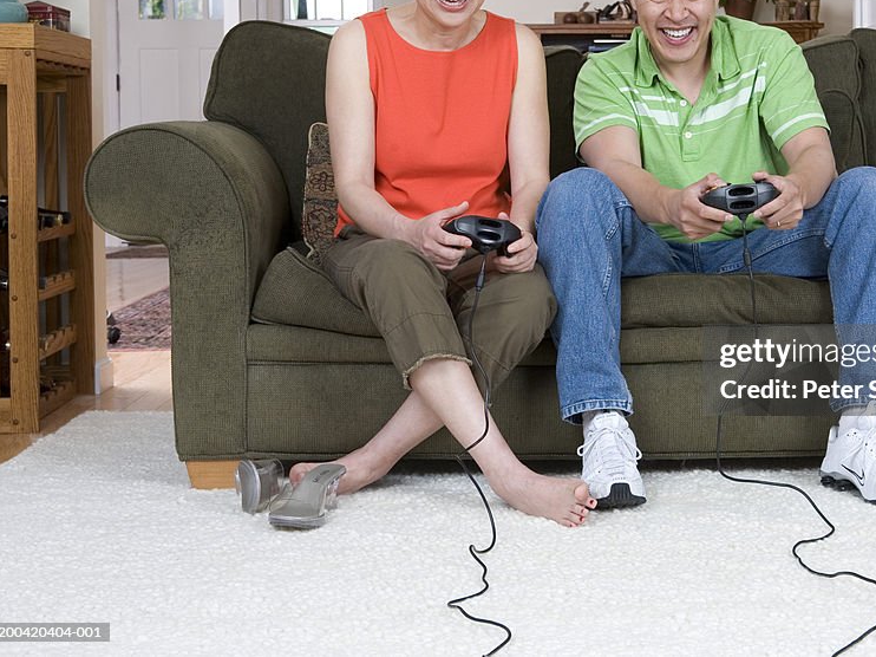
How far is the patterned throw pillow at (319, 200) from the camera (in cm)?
243.0
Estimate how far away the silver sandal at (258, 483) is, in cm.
194.5
